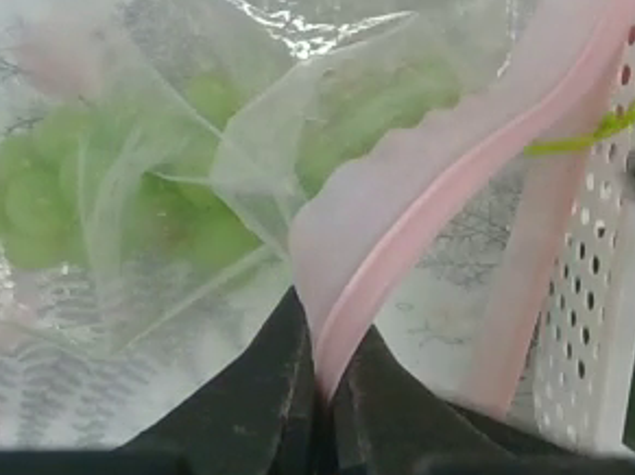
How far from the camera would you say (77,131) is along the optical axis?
10.52 inches

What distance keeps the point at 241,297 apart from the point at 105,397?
2.25 inches

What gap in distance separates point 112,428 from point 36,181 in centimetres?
9.0

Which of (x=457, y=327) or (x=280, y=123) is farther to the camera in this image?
(x=457, y=327)

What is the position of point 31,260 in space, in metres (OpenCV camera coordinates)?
(-0.091, 0.007, 0.275)

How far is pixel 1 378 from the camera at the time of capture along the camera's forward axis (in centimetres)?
28.4

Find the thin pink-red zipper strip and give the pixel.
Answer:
[415,166]

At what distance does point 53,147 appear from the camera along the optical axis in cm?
26.7

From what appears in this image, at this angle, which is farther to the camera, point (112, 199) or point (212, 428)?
point (112, 199)

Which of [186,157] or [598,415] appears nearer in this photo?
[598,415]

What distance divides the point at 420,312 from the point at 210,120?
0.338ft

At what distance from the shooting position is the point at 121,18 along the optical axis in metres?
0.26

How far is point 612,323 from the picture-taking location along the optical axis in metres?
0.23

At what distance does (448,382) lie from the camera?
322mm

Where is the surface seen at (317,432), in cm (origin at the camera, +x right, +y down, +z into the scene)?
(0.0, 2.1, 9.1)

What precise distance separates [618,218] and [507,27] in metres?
0.09

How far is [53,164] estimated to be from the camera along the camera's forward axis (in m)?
0.27

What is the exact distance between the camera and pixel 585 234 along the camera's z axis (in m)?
0.25
